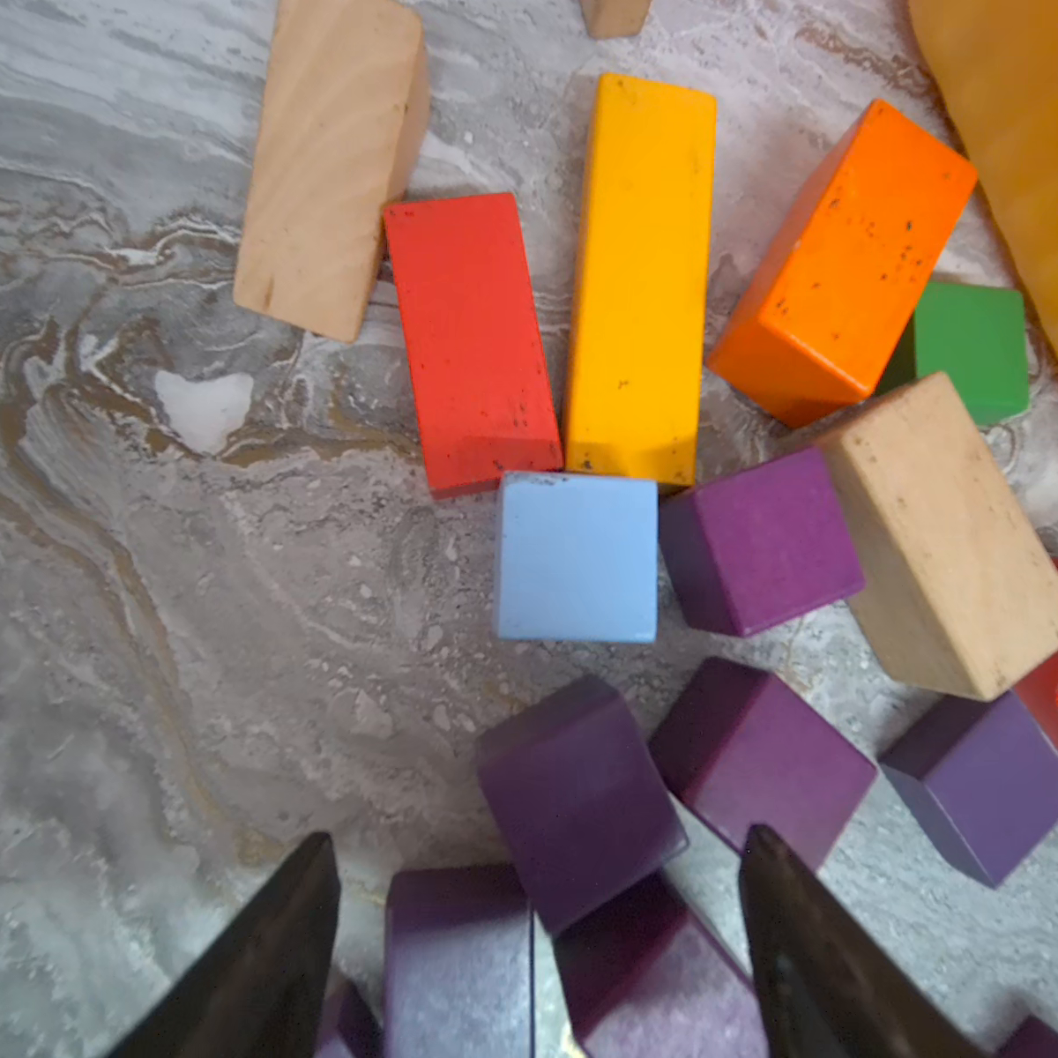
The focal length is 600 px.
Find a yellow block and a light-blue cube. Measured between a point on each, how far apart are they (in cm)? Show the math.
Yellow block: pixel (633, 391), depth ≈ 13.2 cm
Light-blue cube: pixel (580, 526), depth ≈ 11.3 cm
Offset across the image ≈ 3.1 cm
Depth offset = 13.2 − 11.3 = 1.9 cm
Straight-line distance = √(offset across the image² + depth offset²) = √(3.1² + 1.9²) = 3.6 cm
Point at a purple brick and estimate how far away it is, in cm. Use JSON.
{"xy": [756, 545], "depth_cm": 11.7}
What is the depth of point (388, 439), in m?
0.139
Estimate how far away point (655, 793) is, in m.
0.110
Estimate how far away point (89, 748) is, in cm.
12.5
